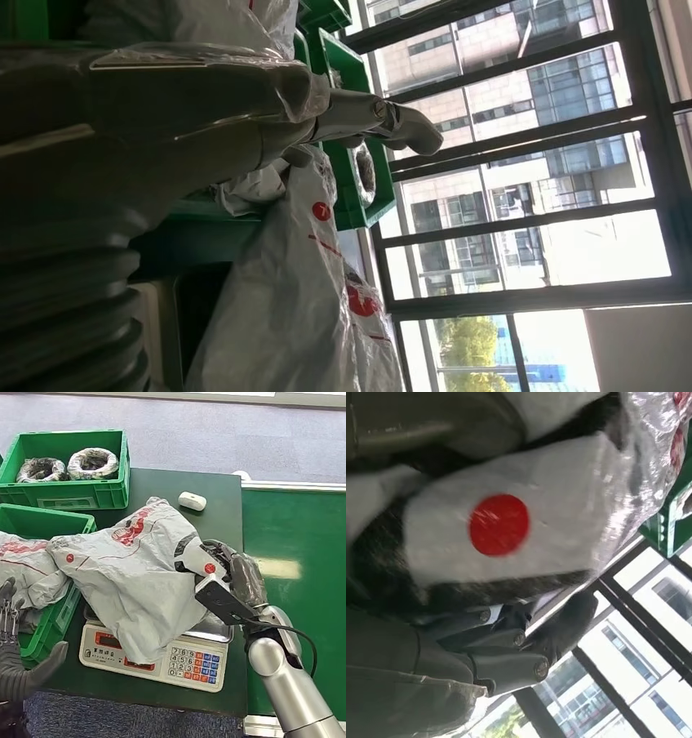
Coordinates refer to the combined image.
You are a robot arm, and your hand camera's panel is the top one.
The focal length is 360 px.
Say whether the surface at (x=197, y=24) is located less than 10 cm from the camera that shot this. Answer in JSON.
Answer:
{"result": false}
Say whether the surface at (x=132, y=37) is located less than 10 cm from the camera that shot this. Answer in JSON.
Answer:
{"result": false}
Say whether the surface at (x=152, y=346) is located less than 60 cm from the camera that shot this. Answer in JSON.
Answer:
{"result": true}
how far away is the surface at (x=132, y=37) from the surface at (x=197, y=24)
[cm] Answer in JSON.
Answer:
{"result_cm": 7.7}
